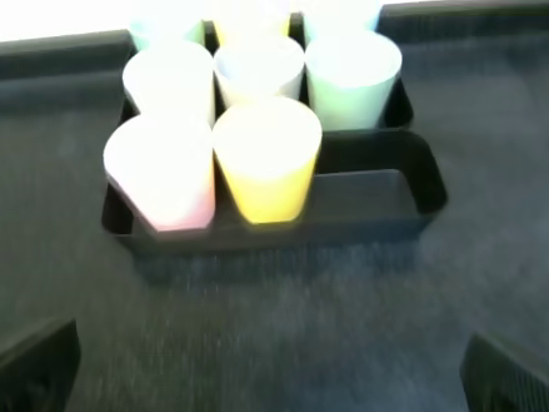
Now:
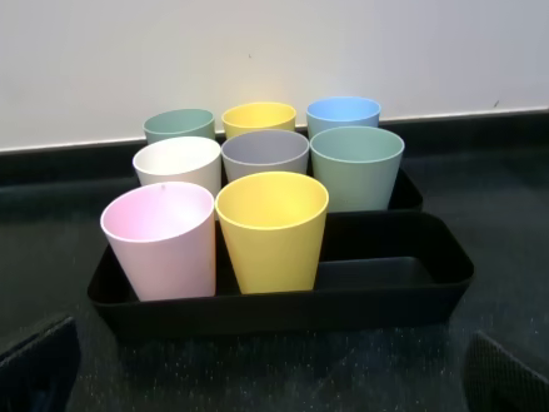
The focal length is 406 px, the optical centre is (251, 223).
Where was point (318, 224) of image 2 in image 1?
[309, 162]
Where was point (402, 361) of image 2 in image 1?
[375, 273]
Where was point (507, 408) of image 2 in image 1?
on the gripper
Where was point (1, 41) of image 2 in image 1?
out of view
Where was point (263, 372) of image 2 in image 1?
[259, 284]
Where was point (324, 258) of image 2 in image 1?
[318, 174]
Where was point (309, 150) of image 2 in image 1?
[304, 66]
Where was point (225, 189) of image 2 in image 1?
[220, 124]
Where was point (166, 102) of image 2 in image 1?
out of view
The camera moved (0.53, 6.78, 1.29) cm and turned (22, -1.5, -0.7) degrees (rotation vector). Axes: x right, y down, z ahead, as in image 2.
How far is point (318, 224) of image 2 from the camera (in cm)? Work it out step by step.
Same point in image 1: (309, 162)
Lens distortion: small
With the camera's turn undone = (309, 162) rotated by (-22, 1.5, 0.7) degrees = (321, 321)
Parallax in y = 321 - 224 = 97 px
Pixels from centre = 321 - 223 = 98 px
Depth = (focal length * move down - pixels from centre * move ahead) / parallax = (406 * 6.78 - 98 * 1.29) / 97 = (2752.68 - 126.42) / 97 = 2626.26 / 97 = 27.1 cm
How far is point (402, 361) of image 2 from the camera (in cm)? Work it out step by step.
Same point in image 1: (375, 273)
Lens distortion: small
With the camera's turn undone = (375, 273) rotated by (-22, 1.5, 0.7) degrees = (403, 452)
Parallax in y = 452 - 361 = 91 px
Pixels from centre = 452 - 223 = 229 px
Depth = (focal length * move down - pixels from centre * move ahead) / parallax = (406 * 6.78 - 229 * 1.29) / 91 = (2752.68 - 295.41) / 91 = 2457.27 / 91 = 27.0 cm
